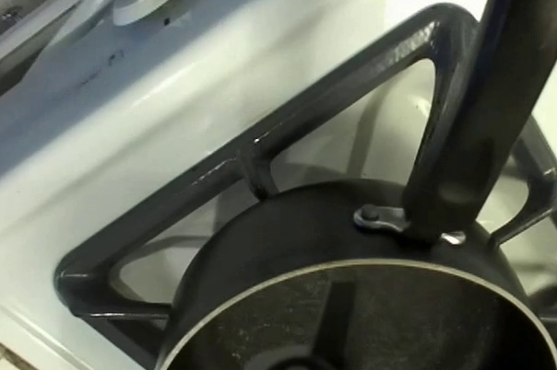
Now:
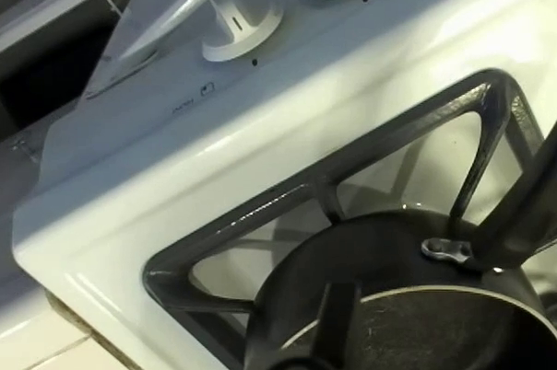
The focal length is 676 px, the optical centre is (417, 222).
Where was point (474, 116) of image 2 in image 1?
[427, 65]
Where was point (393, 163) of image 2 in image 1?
[345, 135]
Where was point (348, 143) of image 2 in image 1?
[278, 106]
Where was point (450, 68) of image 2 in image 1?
[392, 7]
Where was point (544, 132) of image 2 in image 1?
hidden
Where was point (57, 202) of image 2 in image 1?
out of view
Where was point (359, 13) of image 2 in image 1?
out of view
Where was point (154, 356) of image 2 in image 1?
out of view
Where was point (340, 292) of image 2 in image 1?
on the gripper
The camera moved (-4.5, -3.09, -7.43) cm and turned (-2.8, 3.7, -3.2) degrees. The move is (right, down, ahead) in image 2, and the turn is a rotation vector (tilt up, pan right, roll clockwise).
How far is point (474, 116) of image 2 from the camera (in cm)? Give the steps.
In image 1: (427, 65)
Lens distortion: small
Corrected for the turn = (427, 65) rotated by (2.8, -3.7, 3.2) degrees = (393, 29)
Disparity in y = 29 - 116 = -87 px
Pixels from centre = 29 - 222 = -193 px
Depth = (focal length * move down - pixels from centre * move ahead) / disparity = (676 * (-3.09) - (-193) * (-7.43)) / (-87) = (-2088.84 - 1433.99) / (-87) = -3522.83 / (-87) = 40.5 cm
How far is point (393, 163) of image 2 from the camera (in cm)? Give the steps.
In image 1: (345, 135)
Lens distortion: small
Corrected for the turn = (345, 135) rotated by (2.8, -3.7, 3.2) degrees = (306, 95)
Disparity in x = 306 - 393 = -87 px
Pixels from centre = 306 - 417 = -111 px
Depth = (focal length * move right - pixels from centre * move ahead) / disparity = (676 * (-4.5) - (-111) * (-7.43)) / (-87) = (-3042 - 824.73) / (-87) = -3866.73 / (-87) = 44.4 cm
